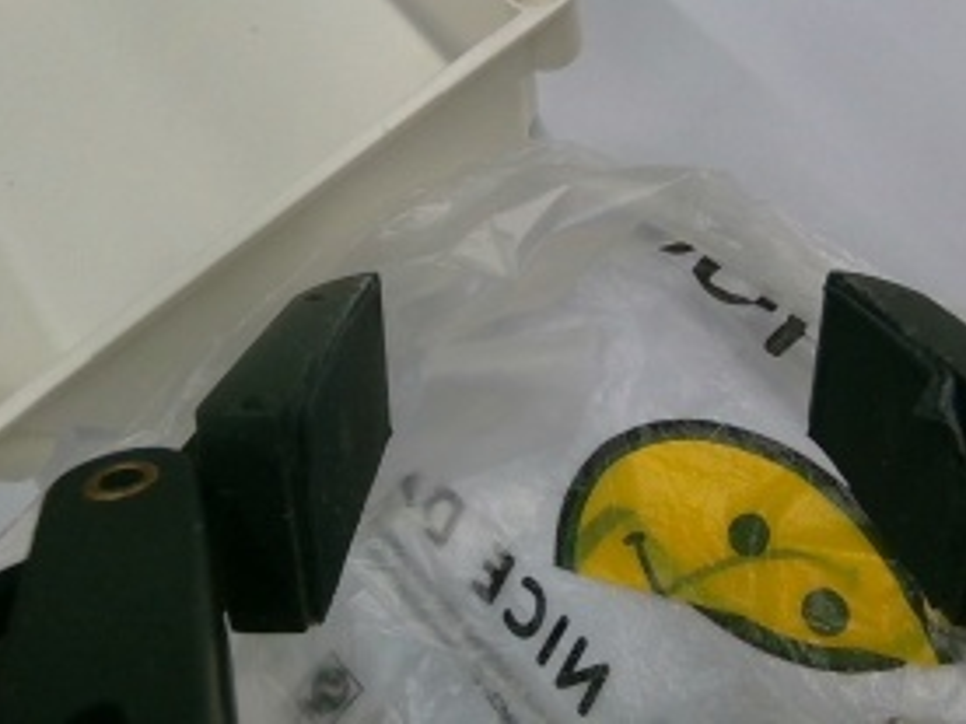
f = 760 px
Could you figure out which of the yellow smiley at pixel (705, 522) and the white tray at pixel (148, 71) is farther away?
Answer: the white tray
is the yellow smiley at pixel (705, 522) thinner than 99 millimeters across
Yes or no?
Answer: yes
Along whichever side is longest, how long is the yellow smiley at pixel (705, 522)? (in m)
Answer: 0.098 meters
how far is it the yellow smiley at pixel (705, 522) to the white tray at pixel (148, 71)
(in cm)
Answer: 26.2 centimeters
